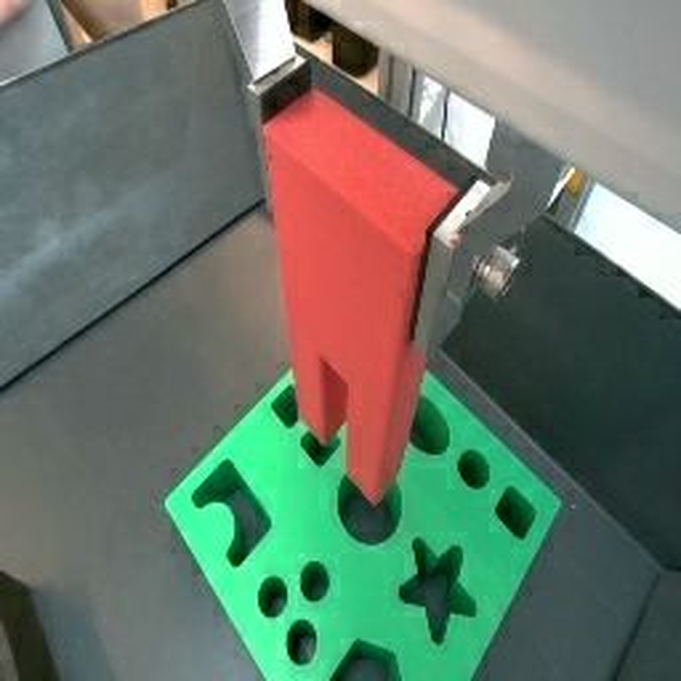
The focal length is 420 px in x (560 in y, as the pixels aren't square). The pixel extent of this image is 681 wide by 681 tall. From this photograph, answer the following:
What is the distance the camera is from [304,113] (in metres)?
0.131

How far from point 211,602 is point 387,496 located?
0.166 meters

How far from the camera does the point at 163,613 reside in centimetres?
34.6

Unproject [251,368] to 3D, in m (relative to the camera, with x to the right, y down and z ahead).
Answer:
(-0.091, 0.024, 0.463)

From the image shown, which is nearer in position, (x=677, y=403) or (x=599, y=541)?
(x=677, y=403)

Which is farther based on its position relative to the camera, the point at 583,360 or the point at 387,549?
the point at 583,360

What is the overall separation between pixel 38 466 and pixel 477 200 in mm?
464

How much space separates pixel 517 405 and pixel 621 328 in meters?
0.120

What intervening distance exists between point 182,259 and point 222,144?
13.4cm

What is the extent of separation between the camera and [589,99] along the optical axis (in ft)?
0.210

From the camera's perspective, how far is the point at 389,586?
0.310 metres

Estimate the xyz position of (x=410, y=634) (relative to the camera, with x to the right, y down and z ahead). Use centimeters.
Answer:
(5.6, 15.8, 29.5)

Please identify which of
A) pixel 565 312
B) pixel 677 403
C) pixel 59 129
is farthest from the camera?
pixel 59 129

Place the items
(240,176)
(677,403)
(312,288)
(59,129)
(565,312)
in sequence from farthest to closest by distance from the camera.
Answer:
(240,176)
(59,129)
(565,312)
(677,403)
(312,288)

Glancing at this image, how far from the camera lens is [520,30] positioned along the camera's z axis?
67 mm

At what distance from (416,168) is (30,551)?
0.428 metres

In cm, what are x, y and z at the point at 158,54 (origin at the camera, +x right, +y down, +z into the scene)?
(-21.7, -26.7, 51.2)

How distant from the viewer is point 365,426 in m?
0.180

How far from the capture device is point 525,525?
1.144ft

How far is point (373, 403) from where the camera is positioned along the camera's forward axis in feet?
0.538

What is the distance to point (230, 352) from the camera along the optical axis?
473 millimetres

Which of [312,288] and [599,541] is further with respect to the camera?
[599,541]

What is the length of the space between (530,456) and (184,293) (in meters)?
0.416
